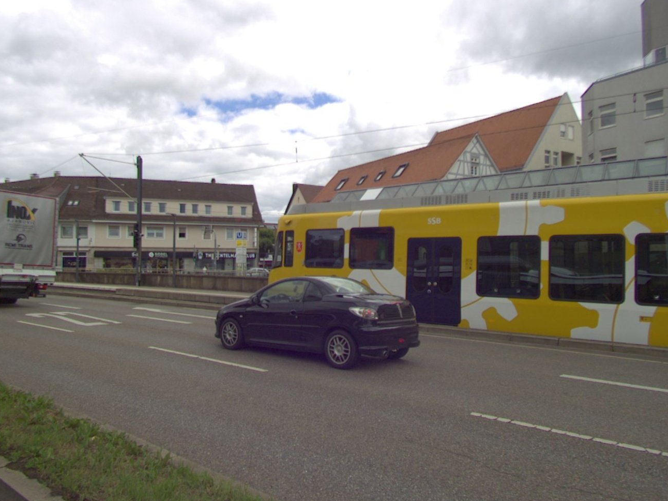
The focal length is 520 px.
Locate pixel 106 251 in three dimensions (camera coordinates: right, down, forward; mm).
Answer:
(-26643, 26, 58907)

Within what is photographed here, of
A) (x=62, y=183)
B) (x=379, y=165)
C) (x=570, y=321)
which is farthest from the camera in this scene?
(x=62, y=183)

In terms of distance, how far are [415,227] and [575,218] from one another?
3.90 metres

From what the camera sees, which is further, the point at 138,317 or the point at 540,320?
the point at 138,317

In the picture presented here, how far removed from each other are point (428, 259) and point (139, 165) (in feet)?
72.5

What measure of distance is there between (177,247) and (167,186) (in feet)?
30.2

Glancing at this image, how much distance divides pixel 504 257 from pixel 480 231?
230 cm

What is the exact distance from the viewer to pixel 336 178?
54431 mm

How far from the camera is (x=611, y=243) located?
37.4 feet

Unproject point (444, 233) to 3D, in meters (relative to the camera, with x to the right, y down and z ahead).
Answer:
(2.86, -0.43, 13.65)

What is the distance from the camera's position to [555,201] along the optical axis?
1214cm

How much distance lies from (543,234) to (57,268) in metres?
14.8

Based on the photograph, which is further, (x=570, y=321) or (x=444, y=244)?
(x=444, y=244)

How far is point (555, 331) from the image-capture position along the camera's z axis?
12007 millimetres

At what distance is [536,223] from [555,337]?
2.61m

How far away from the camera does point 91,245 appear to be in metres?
58.2

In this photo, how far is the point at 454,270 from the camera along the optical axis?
13570mm

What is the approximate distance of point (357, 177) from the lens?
165 feet

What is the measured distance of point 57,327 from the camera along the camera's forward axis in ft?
38.8

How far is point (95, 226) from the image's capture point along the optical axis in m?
58.6

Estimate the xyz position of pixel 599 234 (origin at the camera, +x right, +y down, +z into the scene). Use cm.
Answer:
(577, -35, 1160)

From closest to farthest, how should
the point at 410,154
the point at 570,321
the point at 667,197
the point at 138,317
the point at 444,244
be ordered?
the point at 667,197 < the point at 570,321 < the point at 444,244 < the point at 138,317 < the point at 410,154

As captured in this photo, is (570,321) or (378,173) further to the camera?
(378,173)
